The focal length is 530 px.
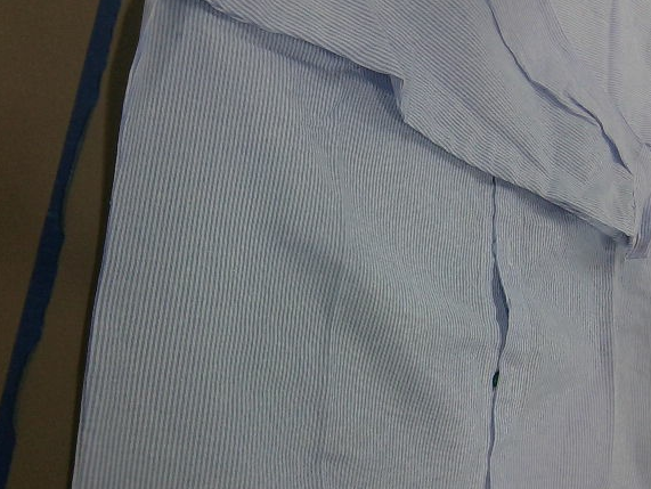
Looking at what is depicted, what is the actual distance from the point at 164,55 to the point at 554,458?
38.1 cm

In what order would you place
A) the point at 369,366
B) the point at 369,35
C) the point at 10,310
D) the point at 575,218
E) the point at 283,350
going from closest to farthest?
the point at 10,310, the point at 283,350, the point at 369,366, the point at 369,35, the point at 575,218

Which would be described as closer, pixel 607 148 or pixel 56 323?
pixel 56 323

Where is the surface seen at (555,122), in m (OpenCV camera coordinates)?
(0.185, -0.098, 0.429)

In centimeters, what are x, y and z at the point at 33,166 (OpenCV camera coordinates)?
(-13.5, -3.6, 24.5)

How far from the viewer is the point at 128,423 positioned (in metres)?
0.252

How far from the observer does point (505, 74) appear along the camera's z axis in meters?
0.406

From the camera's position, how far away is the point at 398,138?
1.151 feet

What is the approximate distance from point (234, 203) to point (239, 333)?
0.071 m

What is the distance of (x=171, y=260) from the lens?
0.887 feet

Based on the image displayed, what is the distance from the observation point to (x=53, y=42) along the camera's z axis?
255mm

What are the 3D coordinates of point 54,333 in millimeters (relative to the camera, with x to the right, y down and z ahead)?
(-125, 41, 242)

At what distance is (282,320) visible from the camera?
0.976 feet

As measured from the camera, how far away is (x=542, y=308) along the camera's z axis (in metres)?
0.401

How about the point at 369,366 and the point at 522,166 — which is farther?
the point at 522,166

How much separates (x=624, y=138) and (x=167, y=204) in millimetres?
403

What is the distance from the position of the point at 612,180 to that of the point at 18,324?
0.448m

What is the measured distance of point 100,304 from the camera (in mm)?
248

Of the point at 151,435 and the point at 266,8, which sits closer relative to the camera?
the point at 151,435

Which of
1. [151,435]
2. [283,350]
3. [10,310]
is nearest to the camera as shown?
[10,310]

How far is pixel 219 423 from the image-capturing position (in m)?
0.272

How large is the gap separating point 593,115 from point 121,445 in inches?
17.00

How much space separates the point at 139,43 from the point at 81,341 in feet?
0.491
